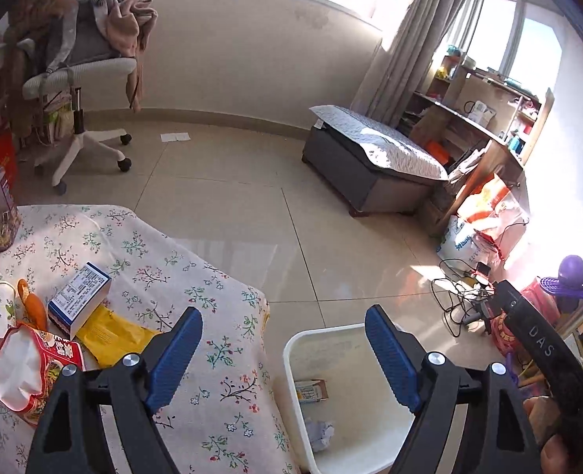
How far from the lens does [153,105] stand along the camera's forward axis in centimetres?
128.4

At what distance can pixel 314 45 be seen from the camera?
1.227m

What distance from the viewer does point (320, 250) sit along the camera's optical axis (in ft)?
2.798

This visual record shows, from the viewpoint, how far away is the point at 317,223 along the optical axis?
966mm

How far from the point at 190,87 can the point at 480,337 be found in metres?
2.134

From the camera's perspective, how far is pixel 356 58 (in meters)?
1.324

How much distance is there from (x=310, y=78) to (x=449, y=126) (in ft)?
3.442

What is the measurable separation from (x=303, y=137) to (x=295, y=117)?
17.0cm

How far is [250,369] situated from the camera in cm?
24.0

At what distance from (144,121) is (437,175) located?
1821 mm

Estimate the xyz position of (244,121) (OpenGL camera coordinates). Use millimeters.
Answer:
(-316, 801, -1528)

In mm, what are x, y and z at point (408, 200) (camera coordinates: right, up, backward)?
(619, 199, -1170)

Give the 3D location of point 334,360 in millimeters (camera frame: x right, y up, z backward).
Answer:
(85, -237, -423)

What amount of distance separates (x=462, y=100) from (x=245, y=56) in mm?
1576

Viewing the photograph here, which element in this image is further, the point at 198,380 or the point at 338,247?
the point at 338,247

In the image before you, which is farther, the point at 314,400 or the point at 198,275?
the point at 314,400

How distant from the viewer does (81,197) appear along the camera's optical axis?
0.664 metres

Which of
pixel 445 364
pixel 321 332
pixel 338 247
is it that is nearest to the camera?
pixel 445 364

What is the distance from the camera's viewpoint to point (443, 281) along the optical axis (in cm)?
96.5

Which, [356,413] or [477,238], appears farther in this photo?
[477,238]

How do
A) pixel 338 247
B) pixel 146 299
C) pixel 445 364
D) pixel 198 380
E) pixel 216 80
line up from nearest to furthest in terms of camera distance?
pixel 445 364
pixel 198 380
pixel 146 299
pixel 338 247
pixel 216 80

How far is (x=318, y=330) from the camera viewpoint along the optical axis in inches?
12.30

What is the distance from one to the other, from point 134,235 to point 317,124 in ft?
3.724
